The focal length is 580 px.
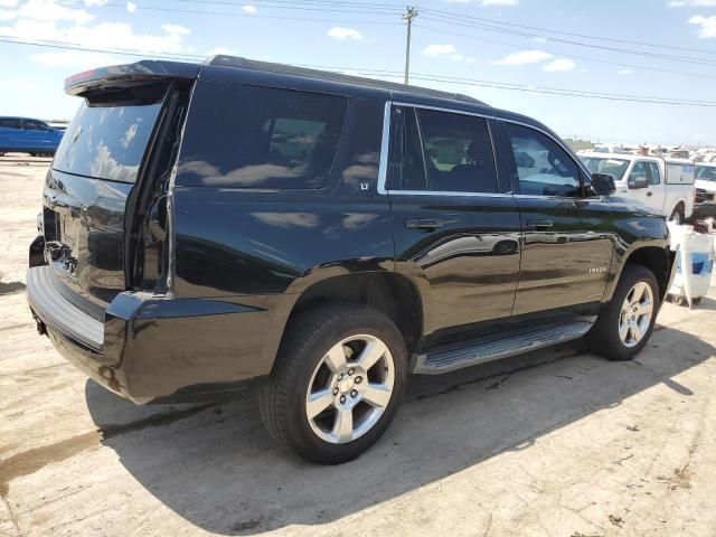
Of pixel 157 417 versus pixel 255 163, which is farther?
pixel 157 417

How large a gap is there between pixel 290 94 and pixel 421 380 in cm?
238

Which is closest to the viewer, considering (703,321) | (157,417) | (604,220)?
(157,417)

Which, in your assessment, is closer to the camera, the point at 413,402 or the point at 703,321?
the point at 413,402

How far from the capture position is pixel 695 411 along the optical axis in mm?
4121

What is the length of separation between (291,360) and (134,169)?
113 cm

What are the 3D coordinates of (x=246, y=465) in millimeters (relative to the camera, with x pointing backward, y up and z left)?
(-3055, -1032, 582)

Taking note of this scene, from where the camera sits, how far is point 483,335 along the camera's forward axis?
3.90 metres

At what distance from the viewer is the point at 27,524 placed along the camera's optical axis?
8.21ft

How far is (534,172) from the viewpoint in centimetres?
413

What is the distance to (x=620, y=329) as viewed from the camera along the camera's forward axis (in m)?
4.95

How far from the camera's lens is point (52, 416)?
3.44 meters

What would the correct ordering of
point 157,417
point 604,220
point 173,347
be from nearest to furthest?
point 173,347 < point 157,417 < point 604,220

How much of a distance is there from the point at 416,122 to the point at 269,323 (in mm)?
1508

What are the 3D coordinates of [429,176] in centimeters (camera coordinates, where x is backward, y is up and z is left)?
(-337, 53, -41)

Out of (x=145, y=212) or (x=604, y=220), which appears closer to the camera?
(x=145, y=212)

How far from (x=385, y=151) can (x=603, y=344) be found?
2917mm

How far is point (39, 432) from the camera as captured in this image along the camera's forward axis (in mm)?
3258

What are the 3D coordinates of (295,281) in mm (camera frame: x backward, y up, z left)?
(-2686, -59, 285)

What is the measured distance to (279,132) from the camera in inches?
109

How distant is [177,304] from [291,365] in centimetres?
64

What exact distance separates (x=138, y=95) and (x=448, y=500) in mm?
2457

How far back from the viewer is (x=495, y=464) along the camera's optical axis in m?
3.21
